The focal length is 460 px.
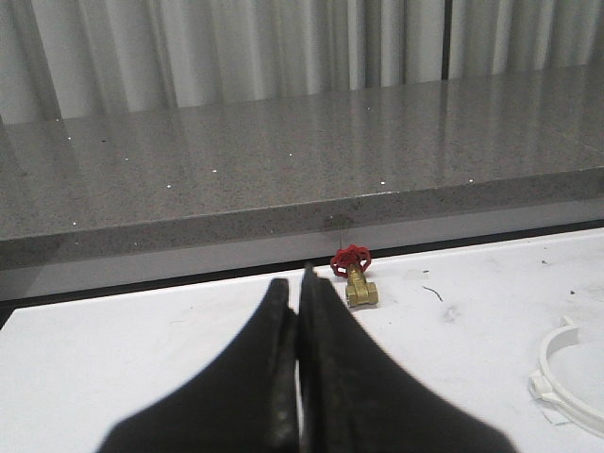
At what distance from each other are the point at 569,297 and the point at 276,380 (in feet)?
1.775

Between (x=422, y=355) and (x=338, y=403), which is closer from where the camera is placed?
(x=338, y=403)

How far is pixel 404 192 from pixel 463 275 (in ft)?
0.412

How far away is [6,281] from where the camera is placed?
0.577 m

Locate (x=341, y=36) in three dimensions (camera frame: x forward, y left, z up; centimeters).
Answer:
(116.7, -9.6, 42.5)

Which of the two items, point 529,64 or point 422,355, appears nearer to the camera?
point 422,355

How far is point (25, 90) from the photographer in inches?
42.69

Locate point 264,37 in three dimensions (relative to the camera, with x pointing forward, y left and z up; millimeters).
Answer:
(1120, 92, 405)

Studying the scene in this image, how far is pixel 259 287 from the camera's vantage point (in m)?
0.585

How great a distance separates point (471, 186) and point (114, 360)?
0.465 m

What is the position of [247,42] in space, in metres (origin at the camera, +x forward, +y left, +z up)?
(1.112, 0.132, 0.389)

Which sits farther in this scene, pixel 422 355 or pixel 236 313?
pixel 236 313

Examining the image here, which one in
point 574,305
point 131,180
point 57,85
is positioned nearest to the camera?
point 574,305

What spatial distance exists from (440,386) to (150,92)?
96.4 cm

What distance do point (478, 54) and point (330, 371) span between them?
1312 millimetres

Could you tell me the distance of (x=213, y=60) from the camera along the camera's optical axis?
1151 mm

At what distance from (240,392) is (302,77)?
1.177 metres

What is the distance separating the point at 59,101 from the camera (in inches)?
42.72

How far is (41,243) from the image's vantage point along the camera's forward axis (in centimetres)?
55.8

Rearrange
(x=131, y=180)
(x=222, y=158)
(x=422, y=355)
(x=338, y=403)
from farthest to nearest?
(x=222, y=158)
(x=131, y=180)
(x=422, y=355)
(x=338, y=403)

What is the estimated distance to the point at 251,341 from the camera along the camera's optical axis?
89 millimetres

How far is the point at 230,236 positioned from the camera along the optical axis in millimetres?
587

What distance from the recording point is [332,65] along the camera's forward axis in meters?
1.200
